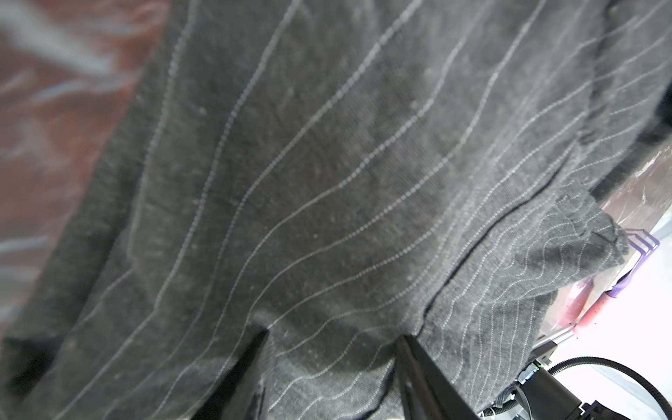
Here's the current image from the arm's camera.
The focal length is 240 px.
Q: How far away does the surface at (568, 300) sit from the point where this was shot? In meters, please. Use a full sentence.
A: From where the picture was taken, the surface at (568, 300) is about 0.333 meters away.
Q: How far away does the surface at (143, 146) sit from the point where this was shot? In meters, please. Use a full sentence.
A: From where the picture was taken, the surface at (143, 146) is about 0.060 meters away.
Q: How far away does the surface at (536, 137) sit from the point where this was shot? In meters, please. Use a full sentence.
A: From where the picture was taken, the surface at (536, 137) is about 0.073 meters away.
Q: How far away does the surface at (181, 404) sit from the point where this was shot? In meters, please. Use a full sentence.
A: From where the picture was taken, the surface at (181, 404) is about 0.089 meters away.
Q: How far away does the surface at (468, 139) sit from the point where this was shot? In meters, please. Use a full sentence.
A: From where the picture was taken, the surface at (468, 139) is about 0.063 meters away.
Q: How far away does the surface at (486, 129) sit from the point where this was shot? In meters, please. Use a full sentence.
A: From where the picture was taken, the surface at (486, 129) is about 0.063 meters away.
